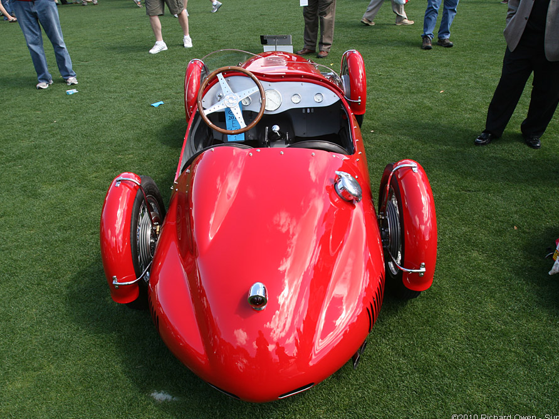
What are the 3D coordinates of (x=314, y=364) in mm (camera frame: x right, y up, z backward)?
(152, -678, -1761)

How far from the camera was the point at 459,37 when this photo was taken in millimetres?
8024

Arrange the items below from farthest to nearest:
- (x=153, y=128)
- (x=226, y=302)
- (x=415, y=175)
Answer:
(x=153, y=128)
(x=415, y=175)
(x=226, y=302)

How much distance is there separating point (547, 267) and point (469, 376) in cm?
120

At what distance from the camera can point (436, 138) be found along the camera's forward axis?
182 inches

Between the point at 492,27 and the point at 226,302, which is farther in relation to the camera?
the point at 492,27

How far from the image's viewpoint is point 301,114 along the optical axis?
3.68 meters

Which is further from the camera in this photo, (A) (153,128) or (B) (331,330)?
(A) (153,128)

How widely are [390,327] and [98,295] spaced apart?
6.40 feet

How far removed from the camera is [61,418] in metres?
2.07

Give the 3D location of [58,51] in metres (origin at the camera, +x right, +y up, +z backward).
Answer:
(-3.50, 2.50, -6.42)

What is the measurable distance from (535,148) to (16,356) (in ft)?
16.1

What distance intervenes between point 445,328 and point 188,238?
5.30ft

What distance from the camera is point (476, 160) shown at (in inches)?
163

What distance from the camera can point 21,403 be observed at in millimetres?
2145

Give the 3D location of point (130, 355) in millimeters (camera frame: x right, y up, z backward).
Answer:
(-869, -853, -2365)

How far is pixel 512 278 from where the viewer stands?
276cm

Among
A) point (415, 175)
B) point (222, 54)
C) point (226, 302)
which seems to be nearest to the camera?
point (226, 302)

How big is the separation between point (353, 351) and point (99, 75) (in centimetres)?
701

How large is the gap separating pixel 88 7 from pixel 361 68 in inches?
602

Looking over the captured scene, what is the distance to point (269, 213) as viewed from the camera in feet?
6.85

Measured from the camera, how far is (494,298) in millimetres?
2617

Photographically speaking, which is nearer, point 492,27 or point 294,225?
point 294,225
